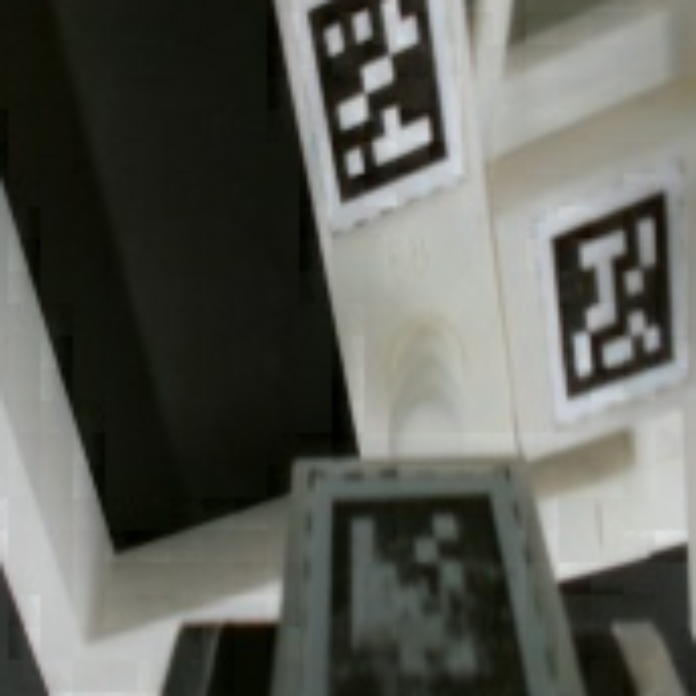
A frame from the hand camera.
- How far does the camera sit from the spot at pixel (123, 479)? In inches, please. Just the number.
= 10.3
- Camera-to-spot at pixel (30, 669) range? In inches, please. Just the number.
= 11.5
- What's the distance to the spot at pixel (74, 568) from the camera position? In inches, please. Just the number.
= 9.7
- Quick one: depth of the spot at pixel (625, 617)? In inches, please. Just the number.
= 10.3
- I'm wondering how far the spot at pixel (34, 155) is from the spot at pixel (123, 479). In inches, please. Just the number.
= 3.1
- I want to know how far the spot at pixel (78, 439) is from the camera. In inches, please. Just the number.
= 10.1
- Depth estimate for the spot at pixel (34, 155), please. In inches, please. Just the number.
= 8.9
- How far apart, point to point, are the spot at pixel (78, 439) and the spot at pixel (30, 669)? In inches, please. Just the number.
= 3.1
